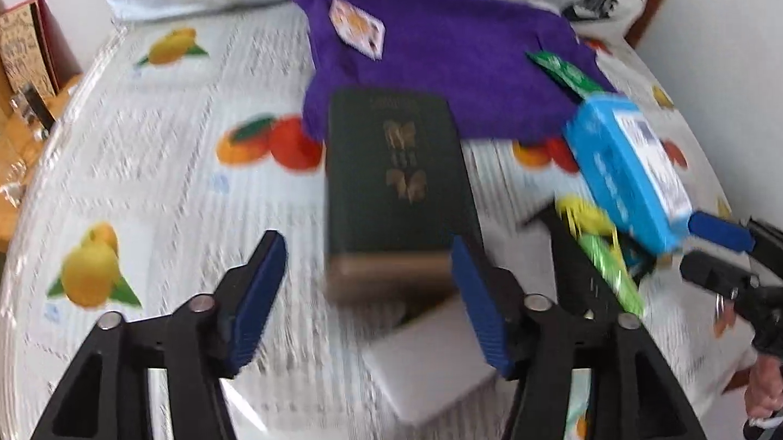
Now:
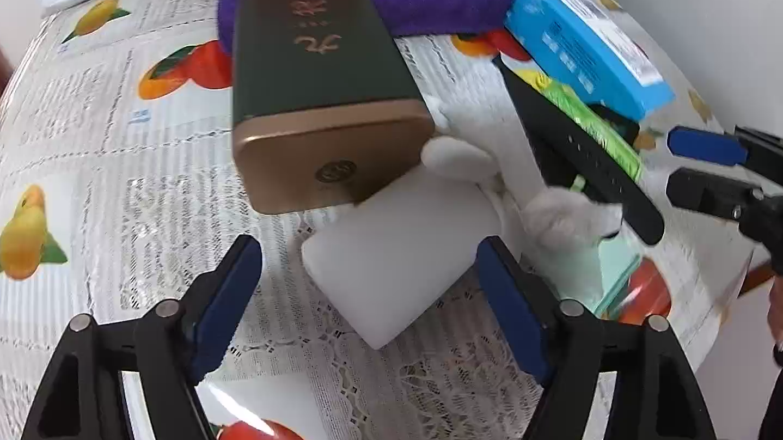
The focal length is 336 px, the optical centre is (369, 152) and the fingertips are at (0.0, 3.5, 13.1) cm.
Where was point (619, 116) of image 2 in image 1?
[642, 248]
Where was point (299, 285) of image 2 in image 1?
[353, 365]
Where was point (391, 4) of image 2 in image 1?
[468, 117]
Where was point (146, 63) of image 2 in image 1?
[226, 122]
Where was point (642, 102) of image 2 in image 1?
[665, 240]
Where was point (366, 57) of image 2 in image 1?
[447, 207]
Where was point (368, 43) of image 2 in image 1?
[450, 191]
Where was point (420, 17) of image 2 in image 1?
[488, 126]
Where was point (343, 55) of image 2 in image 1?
[428, 202]
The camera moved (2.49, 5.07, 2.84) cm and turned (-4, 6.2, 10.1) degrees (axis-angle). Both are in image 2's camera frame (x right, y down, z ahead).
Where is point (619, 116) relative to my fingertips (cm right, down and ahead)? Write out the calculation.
In image 1: (642, 248)
Lens distortion: too large to triangulate
Depth ≈ 18.8 cm
Right of the camera ≈ 17.8 cm
Down from the camera ≈ -2.5 cm
Offset = (right, down, depth) - fingertips = (17.8, -2.5, 18.8) - (0.0, 3.5, 13.1) = (17.8, -6.0, 5.7) cm
Between the fingers? no
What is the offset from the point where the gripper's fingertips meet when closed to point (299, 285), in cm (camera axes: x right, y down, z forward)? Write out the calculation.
In image 1: (353, 365)
Lens distortion: too large to triangulate
Depth ≈ 14.1 cm
Right of the camera ≈ -3.1 cm
Down from the camera ≈ 6.0 cm
Offset = (right, down, depth) - fingertips = (-3.1, 6.0, 14.1) - (0.0, 3.5, 13.1) = (-3.1, 2.5, 1.0) cm
Between the fingers? no
